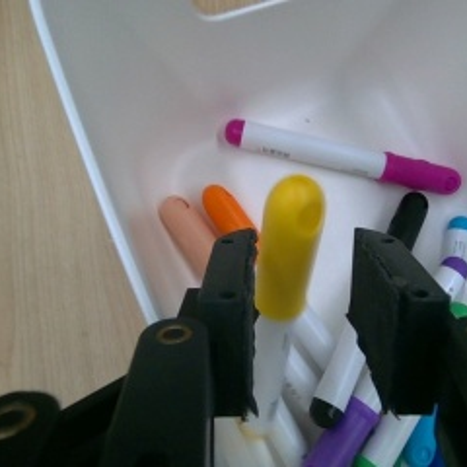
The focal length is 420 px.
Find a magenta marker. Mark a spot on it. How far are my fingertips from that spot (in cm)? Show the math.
Where the fingertips would meet: pixel (301, 266), depth ~ 11.2 cm
Magenta marker: pixel (390, 168), depth ~ 23.7 cm
Forward = object depth - fingertip depth = 23.7 - 11.2 = 12.5 cm
Right of the fingertips ~ 6.0 cm
Down from the fingertips ~ -4.6 cm
Total distance = sqrt(forward**2 + right**2 + down**2) = sqrt(12.5**2 + 6.0**2 + (-4.6)**2) = 14.6 cm
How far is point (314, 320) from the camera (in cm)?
21.6
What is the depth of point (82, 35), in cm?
12.0
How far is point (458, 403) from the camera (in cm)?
6.9
